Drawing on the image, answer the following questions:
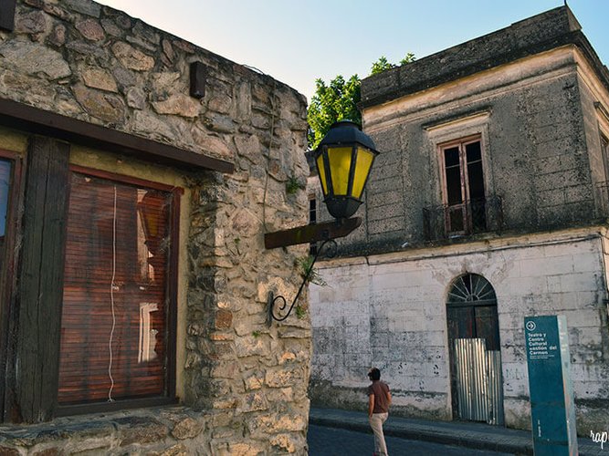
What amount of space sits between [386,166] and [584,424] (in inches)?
276

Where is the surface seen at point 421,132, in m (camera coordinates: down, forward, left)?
(-2.28, 13.01, -2.80)

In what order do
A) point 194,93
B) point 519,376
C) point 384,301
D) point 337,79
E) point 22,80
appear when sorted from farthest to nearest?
point 337,79 > point 384,301 > point 519,376 > point 194,93 > point 22,80

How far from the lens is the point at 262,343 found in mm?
3781

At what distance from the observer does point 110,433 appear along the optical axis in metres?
2.88

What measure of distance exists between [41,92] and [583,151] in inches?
403

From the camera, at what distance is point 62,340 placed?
301 cm

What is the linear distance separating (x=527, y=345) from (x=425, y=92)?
734 cm

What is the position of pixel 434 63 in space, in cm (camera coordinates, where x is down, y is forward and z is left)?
(-398, 1314, -313)

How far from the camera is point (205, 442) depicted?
336cm

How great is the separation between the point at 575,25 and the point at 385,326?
775cm

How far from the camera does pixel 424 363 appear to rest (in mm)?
11846

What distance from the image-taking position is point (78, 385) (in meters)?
3.05

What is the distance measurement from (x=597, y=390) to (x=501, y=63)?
6889mm

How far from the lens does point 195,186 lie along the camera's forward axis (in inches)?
148

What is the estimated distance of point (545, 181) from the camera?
10.9 m

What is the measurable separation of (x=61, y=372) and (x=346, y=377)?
1081 cm

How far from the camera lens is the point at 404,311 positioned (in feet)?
40.6

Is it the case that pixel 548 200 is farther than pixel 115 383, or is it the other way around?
pixel 548 200

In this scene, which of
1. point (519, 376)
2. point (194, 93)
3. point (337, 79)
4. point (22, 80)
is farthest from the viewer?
point (337, 79)

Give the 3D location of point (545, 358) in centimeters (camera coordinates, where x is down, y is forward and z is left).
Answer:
(176, 732, -324)

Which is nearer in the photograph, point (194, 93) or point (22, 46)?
point (22, 46)

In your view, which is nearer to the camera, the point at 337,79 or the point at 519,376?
the point at 519,376
